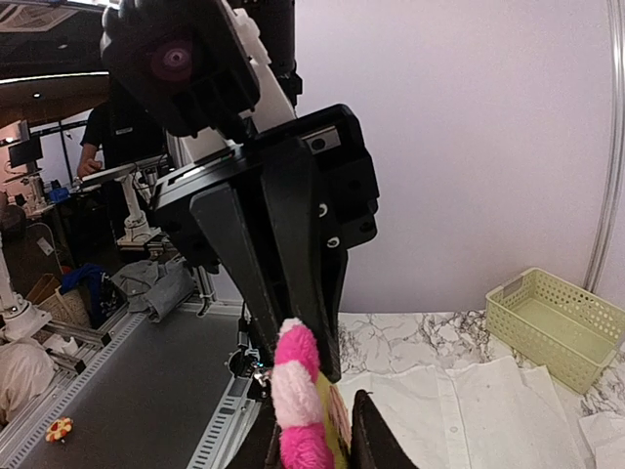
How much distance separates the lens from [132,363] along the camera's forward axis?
25.33 inches

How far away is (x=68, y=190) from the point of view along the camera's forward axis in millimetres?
3036

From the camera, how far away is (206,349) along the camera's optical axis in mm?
690

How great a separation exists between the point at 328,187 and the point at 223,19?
9.1 centimetres

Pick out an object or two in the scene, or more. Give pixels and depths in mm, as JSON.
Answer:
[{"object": "brooch", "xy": [295, 392], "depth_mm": 71}]

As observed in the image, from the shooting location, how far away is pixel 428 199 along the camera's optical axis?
672 mm

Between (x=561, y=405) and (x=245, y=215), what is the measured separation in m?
0.61

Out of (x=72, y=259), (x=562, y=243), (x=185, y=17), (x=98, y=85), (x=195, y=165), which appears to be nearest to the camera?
(x=185, y=17)

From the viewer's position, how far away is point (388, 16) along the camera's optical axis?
1.763 feet

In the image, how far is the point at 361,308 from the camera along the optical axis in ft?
2.64

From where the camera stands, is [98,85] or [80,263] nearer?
[80,263]

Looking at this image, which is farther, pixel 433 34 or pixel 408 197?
pixel 408 197

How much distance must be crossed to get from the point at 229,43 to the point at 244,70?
0.037 ft

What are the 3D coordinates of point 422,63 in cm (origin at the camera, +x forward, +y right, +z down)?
(56.4, 20.9, -32.8)

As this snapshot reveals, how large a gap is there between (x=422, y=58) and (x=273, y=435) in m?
0.66

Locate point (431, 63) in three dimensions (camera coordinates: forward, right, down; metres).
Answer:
(0.561, 0.227, -0.327)

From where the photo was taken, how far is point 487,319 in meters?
0.62

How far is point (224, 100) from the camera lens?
9.8cm
